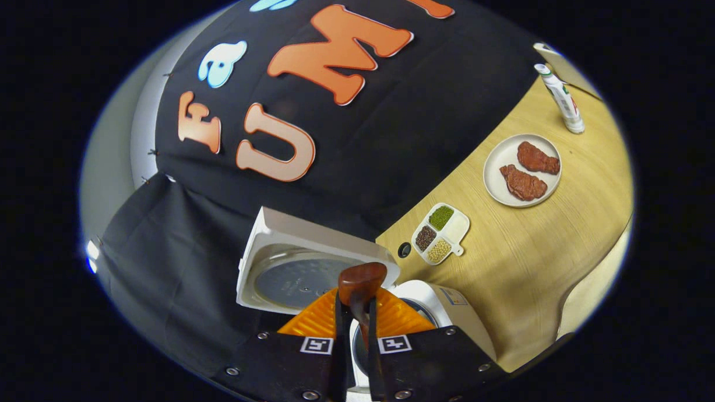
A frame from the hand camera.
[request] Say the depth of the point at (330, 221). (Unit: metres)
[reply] 0.821 metres
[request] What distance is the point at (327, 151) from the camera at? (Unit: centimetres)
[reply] 55.2 centimetres
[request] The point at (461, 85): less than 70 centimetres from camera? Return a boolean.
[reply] true
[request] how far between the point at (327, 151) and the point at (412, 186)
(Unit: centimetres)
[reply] 31.5 centimetres
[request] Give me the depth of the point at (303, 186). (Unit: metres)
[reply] 0.673 metres
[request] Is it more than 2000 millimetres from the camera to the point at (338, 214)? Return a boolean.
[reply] false
